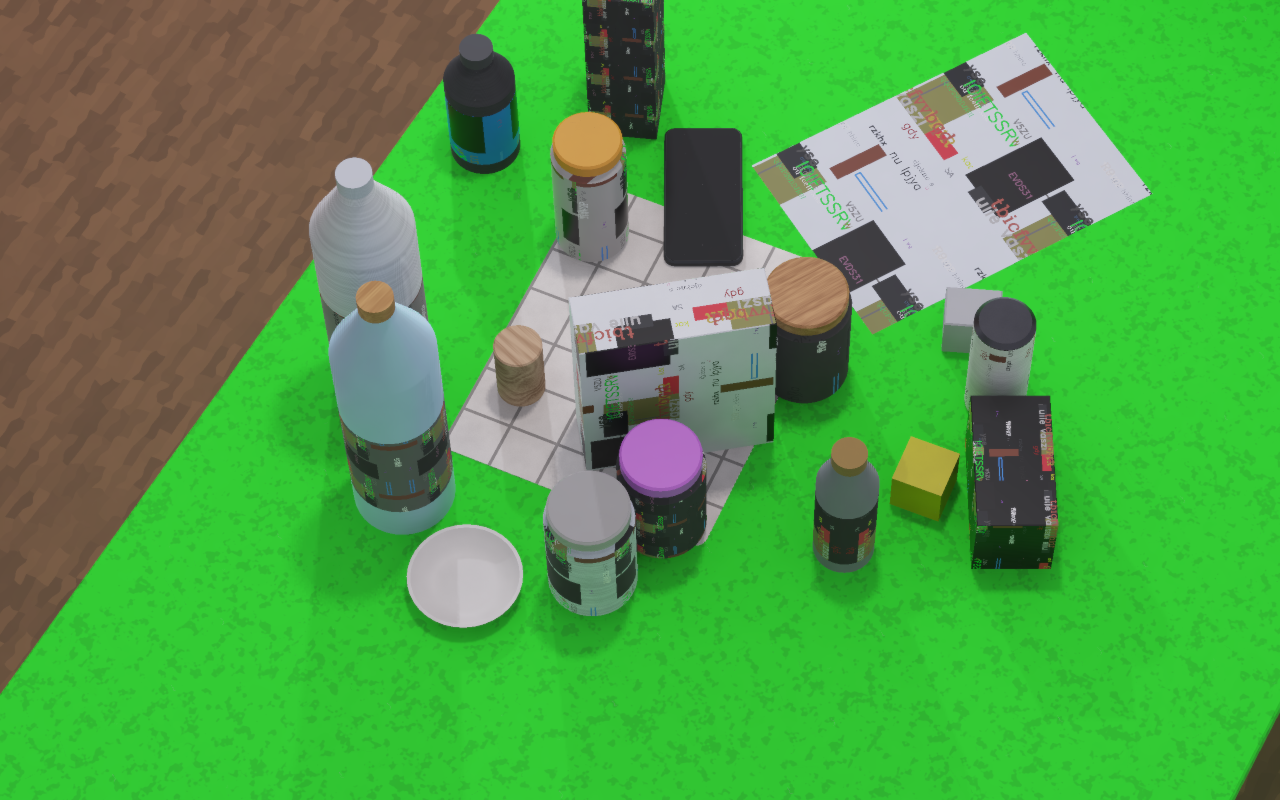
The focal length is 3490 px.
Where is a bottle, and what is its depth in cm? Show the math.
Position in the image: (392, 413)
Opposite edges: (339, 414), (444, 400)
Size in the image = sqrt((444 - 339)^2 + (414 - 400)^2) = 106 px
True size ≈ 8.6 cm
Depth = focal length * true size / size in the image = 3490 * 8.6 / 106 = 283.2 cm
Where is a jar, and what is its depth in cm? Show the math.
Position in the image: (810, 328)
Opposite edges: (777, 332), (850, 326)
Size in the image = sqrt((850 - 777)^2 + (332 - 326)^2) = 73 px
True size ≈ 6.3 cm
Depth = focal length * true size / size in the image = 3490 * 6.3 / 73 = 301.2 cm
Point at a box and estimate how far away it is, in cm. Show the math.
Position in the image: (675, 362)
Opposite edges: (574, 384), (775, 354)
Size in the image = sqrt((775 - 574)^2 + (384 - 354)^2) = 203 px
True size ≈ 16.9 cm
Depth = focal length * true size / size in the image = 3490 * 16.9 / 203 = 290.5 cm
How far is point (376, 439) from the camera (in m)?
2.856
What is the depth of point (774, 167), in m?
3.182
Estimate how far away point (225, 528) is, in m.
3.000
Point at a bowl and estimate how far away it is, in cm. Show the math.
Position in the image: (464, 575)
Opposite edges: (407, 576), (522, 576)
Size in the image = 522 - 407 = 115 px
True size ≈ 9.8 cm
Depth = focal length * true size / size in the image = 3490 * 9.8 / 115 = 297.4 cm
